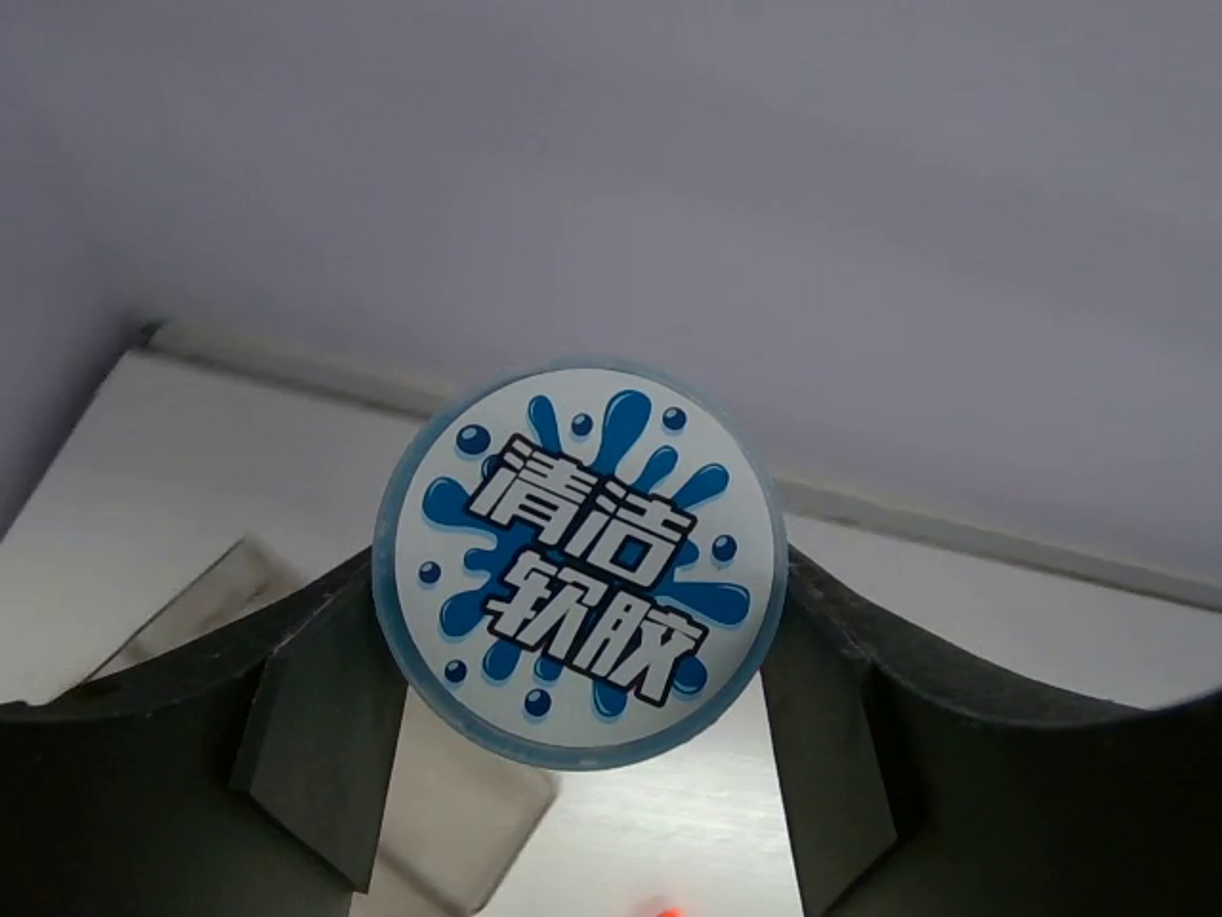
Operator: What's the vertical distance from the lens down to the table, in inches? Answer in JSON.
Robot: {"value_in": 19.0}
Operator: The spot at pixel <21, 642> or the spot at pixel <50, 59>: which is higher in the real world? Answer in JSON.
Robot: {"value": "spot at pixel <50, 59>"}
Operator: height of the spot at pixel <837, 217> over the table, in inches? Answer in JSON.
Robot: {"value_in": 9.8}
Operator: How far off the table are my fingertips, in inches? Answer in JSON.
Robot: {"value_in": 13.8}
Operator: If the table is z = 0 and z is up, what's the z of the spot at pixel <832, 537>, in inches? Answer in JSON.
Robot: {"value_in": 0.0}
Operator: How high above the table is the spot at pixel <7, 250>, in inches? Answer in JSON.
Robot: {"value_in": 4.5}
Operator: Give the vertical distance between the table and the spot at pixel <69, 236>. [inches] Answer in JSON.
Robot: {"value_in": 3.4}
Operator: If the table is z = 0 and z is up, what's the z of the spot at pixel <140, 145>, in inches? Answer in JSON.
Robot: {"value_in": 6.5}
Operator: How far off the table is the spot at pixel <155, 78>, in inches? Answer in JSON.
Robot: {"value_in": 8.4}
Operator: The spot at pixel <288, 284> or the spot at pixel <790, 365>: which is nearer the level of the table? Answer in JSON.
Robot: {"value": "spot at pixel <288, 284>"}
